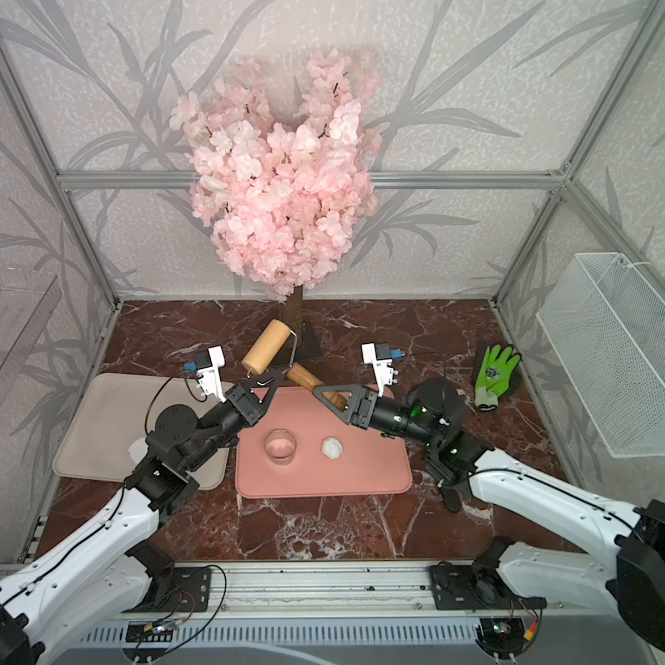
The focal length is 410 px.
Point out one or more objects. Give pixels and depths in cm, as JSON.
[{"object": "white dough ball", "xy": [331, 448], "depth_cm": 89.9}, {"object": "aluminium base rail", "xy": [257, 613], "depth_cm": 73.7}, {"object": "round metal cutter ring", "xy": [280, 444], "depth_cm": 92.7}, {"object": "artificial cherry blossom tree", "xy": [282, 198], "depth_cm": 64.4}, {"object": "white wire mesh basket", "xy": [648, 391], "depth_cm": 62.5}]
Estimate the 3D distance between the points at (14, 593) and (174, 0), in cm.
91.6
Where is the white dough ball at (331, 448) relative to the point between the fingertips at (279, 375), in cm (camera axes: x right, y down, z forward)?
11.0, 18.2, 20.9
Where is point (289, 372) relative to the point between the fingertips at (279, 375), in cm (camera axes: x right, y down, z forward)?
1.7, -0.6, 0.1
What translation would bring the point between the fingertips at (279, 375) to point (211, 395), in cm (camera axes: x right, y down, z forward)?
-10.8, 2.8, -3.7
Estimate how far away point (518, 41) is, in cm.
77.6
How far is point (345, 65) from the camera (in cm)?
61.6
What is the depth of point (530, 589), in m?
0.599
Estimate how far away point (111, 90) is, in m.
0.829
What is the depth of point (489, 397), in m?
0.991
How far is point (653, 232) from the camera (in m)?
0.761
